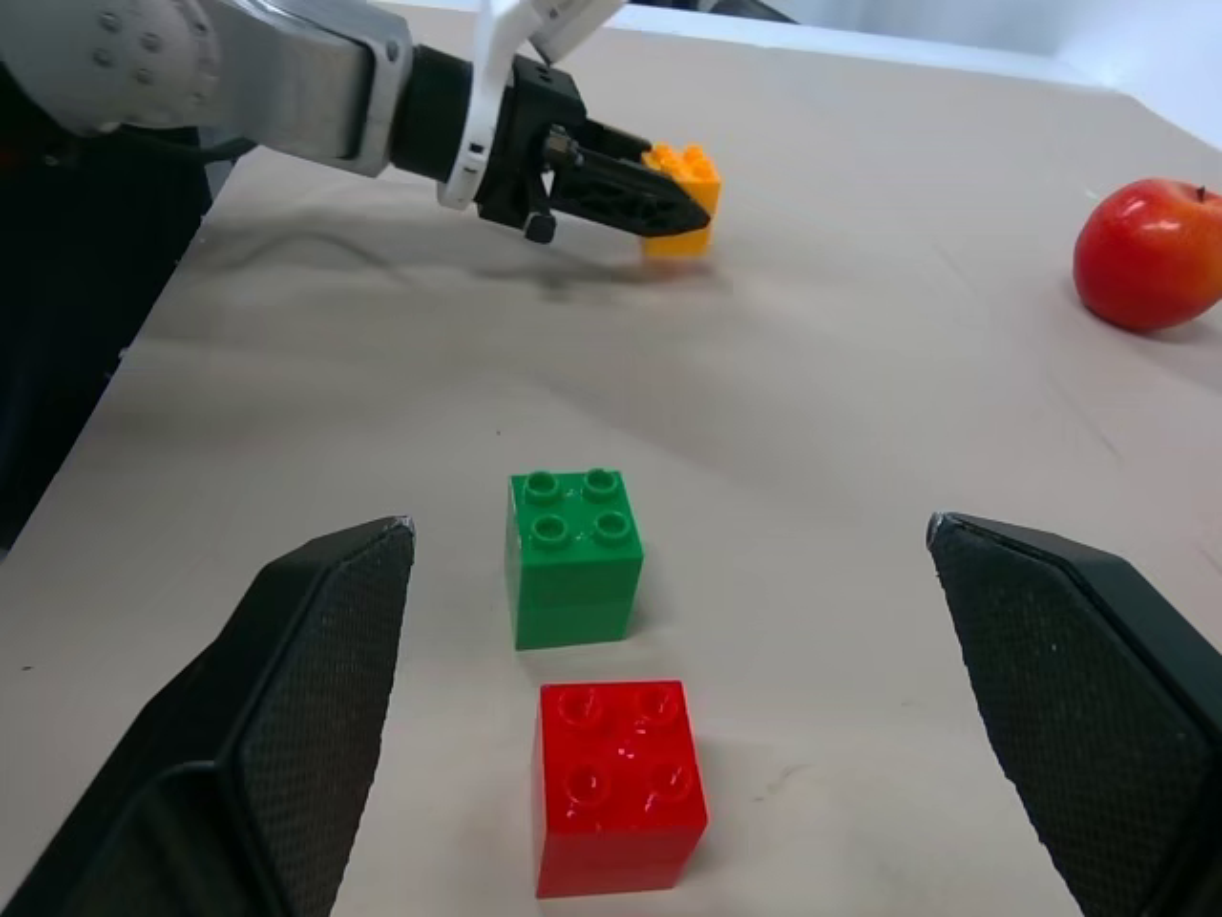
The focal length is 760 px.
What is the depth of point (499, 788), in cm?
17.9
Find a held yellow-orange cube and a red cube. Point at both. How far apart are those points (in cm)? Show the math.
Held yellow-orange cube: at (703, 186), depth: about 33.9 cm
Red cube: at (615, 788), depth: about 15.0 cm
Difference across the image: about 19.3 cm
Depth difference = 33.9 - 15.0 = 18.9 cm
Distance = sqrt(difference across the image^2 + depth difference^2) = sqrt(19.3^2 + 18.9^2) = 27.0 cm
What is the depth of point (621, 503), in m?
0.202
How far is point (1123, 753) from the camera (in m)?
0.066
